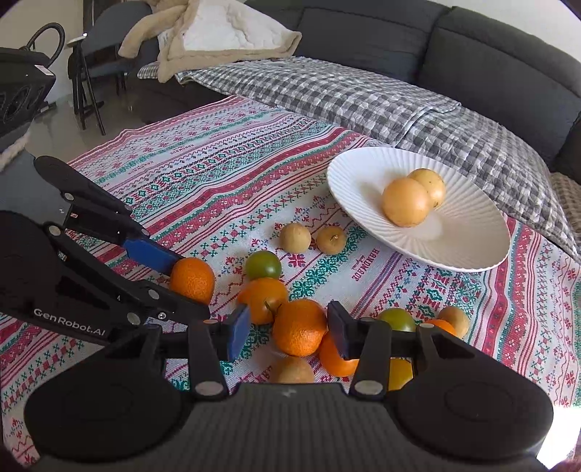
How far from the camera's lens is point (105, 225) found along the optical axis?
0.144 m

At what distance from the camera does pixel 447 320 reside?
172 millimetres

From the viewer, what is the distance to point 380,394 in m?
0.052

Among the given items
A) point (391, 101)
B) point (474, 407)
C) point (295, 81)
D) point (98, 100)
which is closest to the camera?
point (474, 407)

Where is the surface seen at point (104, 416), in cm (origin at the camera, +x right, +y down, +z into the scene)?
(-3.8, 3.5, 3.7)

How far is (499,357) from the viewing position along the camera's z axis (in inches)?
6.34

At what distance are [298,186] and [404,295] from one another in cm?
16.5

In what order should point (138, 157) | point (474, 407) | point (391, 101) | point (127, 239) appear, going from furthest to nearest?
point (391, 101), point (138, 157), point (127, 239), point (474, 407)

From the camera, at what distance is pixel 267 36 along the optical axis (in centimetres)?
93.9

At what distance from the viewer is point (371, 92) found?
17.95 inches

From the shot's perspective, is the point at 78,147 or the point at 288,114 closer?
the point at 288,114

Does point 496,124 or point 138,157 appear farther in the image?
point 496,124

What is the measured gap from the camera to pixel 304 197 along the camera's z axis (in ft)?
0.920

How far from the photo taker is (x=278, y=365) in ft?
0.497

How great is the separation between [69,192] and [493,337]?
338 mm

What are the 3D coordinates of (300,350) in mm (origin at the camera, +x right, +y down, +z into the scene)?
(7, 62, 153)

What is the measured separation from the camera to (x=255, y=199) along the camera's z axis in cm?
27.6

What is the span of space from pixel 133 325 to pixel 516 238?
0.397 m

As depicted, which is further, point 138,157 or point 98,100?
point 98,100

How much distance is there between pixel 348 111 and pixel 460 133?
0.212 meters

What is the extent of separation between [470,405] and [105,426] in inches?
3.01

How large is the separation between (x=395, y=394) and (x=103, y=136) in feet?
5.905

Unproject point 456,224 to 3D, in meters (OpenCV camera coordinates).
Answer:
(0.189, -0.025, 0.262)
